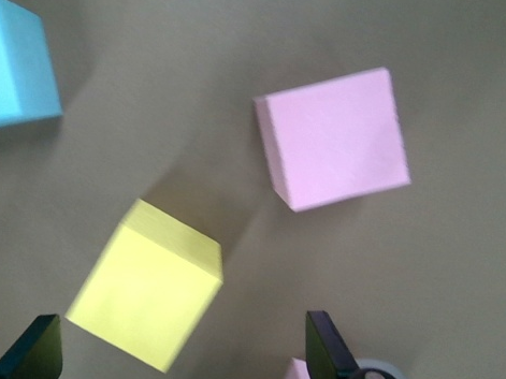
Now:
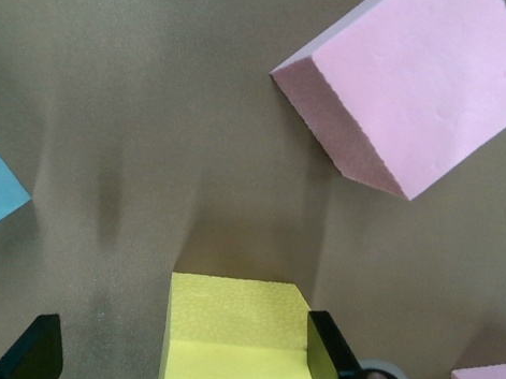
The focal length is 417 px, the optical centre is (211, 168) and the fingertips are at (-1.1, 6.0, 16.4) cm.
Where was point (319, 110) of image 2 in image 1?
[268, 135]
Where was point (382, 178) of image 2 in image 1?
[285, 192]
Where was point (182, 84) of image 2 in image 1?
[193, 81]
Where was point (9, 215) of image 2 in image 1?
[46, 118]
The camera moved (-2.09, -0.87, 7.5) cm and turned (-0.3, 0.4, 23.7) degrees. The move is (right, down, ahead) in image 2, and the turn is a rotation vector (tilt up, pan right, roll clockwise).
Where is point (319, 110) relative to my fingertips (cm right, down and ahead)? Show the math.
Match in image 1: (268, 135)
Lens distortion: small
Without the rotation = (268, 135) rotated by (0.3, -0.4, -23.7) degrees = (247, 113)
Parallax in x = 247 - 319 = -72 px
Pixels from centre = 247 - 211 = 36 px
Depth = (focal length * move right - pixels from centre * move ahead) / parallax = (417 * (-2.09) - 36 * 7.5) / (-72) = (-871.53 - 270) / (-72) = -1141.53 / (-72) = 15.9 cm
Right of the camera = (x - centre x) * depth / focal length = (319 - 211) * 15.9 / 417 = 4.1 cm
Down from the camera = (y - centre y) * depth / focal length = (110 - 168) * 15.9 / 417 = -2.2 cm
Offset = (right, down, depth) - fingertips = (4.1, -2.2, 15.9) - (-1.1, 6.0, 16.4) = (5.2, -8.2, -0.5) cm
Would the fingertips close on that exact spot? no
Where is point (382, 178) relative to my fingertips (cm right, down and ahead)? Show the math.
Match in image 1: (285, 192)
Lens distortion: small
Without the rotation = (285, 192) rotated by (0.3, -0.4, -23.7) degrees = (285, 159)
Parallax in x = 285 - 382 = -97 px
Pixels from centre = 285 - 211 = 74 px
Depth = (focal length * move right - pixels from centre * move ahead) / parallax = (417 * (-2.09) - 74 * 7.5) / (-97) = (-871.53 - 555) / (-97) = -1426.53 / (-97) = 14.7 cm
Right of the camera = (x - centre x) * depth / focal length = (382 - 211) * 14.7 / 417 = 6.0 cm
Down from the camera = (y - centre y) * depth / focal length = (178 - 168) * 14.7 / 417 = 0.4 cm
Offset = (right, down, depth) - fingertips = (6.0, 0.4, 14.7) - (-1.1, 6.0, 16.4) = (7.1, -5.6, -1.7) cm
Would the fingertips close on that exact spot? no
